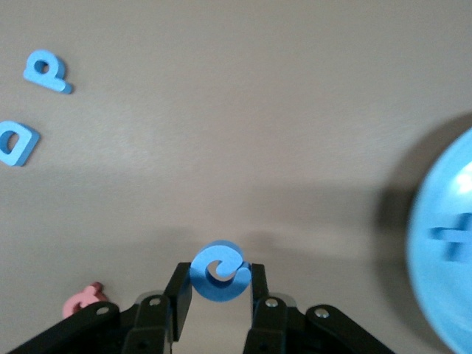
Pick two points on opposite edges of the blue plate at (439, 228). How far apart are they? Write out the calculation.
True size ≈ 12.2 cm
Edge pixels: (439, 157), (439, 336)
Apparent size = 336 − 157 = 179 px
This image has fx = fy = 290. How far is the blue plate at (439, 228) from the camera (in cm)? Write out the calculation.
Depth = focal length × true size / apparent size = 290 × 12.2 / 179 = 19.8 cm
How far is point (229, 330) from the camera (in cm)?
22.4
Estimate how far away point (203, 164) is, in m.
0.220
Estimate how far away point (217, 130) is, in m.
0.219
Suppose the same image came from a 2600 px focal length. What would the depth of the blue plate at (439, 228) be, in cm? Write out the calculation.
Depth = focal length × true size / apparent size = 2600 × 12.2 / 179 = 177.2 cm
